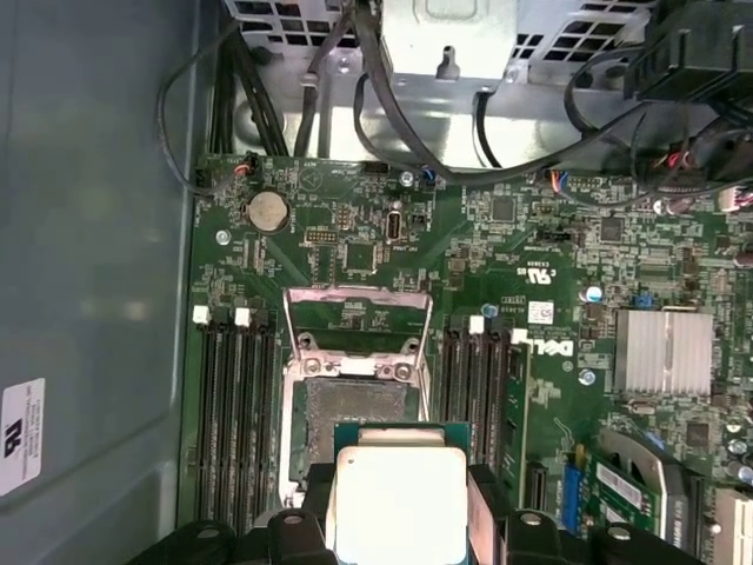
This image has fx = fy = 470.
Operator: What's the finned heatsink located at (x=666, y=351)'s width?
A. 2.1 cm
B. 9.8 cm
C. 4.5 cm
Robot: C
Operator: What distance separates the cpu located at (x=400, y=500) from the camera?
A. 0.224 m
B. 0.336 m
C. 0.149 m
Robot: C
